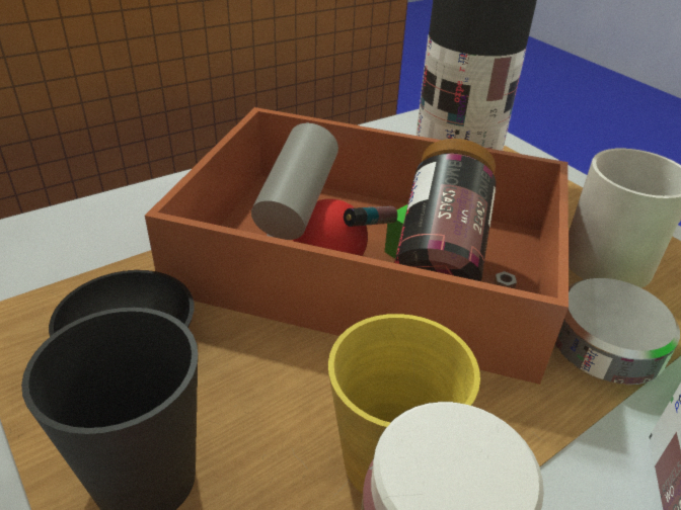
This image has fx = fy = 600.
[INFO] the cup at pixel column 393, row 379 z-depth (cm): 37.1
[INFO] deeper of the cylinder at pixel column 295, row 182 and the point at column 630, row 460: cylinder at pixel column 295, row 182
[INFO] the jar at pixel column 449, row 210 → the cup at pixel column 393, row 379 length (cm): 13.0
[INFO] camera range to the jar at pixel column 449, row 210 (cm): 42.6
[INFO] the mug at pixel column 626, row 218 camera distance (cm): 46.8
